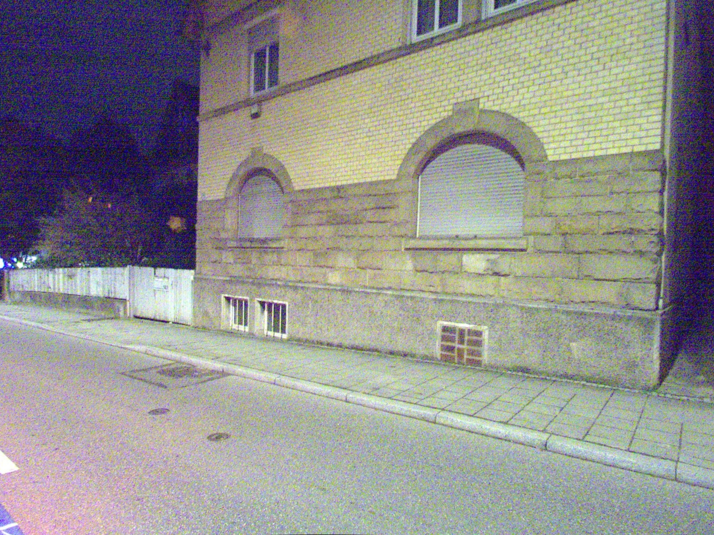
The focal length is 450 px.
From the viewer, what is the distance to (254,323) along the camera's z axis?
927cm

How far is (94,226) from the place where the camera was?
15938 mm

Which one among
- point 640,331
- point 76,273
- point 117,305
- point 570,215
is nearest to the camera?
point 640,331

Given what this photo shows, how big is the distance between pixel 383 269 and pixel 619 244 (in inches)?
130

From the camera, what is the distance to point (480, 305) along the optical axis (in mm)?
6350

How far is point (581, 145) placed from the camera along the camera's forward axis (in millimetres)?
5650

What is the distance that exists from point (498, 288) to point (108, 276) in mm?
12248

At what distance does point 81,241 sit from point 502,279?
16116 mm

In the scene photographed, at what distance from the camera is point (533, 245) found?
601 cm

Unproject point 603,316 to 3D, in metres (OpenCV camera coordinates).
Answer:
(2.87, 0.56, 5.44)

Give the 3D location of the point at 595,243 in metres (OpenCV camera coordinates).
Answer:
(2.84, -0.28, 5.55)

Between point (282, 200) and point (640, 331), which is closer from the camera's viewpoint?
point (640, 331)

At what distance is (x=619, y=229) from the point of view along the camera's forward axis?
5.41m

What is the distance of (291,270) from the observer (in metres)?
8.70

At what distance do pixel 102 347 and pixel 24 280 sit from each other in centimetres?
1425

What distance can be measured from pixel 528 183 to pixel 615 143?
1.06 meters

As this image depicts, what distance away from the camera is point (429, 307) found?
22.3ft

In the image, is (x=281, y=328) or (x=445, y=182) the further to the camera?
(x=281, y=328)

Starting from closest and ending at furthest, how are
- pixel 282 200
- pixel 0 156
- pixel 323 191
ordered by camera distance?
pixel 323 191 → pixel 282 200 → pixel 0 156

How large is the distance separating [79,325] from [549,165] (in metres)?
11.9

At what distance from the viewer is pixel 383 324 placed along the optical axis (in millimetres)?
7350

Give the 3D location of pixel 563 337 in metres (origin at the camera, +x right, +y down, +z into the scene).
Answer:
(2.55, 0.84, 5.73)
